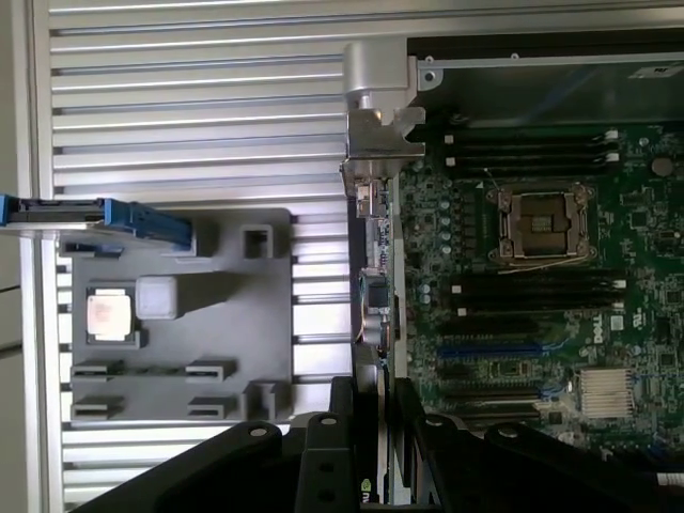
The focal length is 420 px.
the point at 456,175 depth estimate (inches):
15.4
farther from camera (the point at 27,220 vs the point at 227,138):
point at 227,138
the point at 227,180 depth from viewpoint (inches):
16.5
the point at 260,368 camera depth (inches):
16.2
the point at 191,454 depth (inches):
3.7
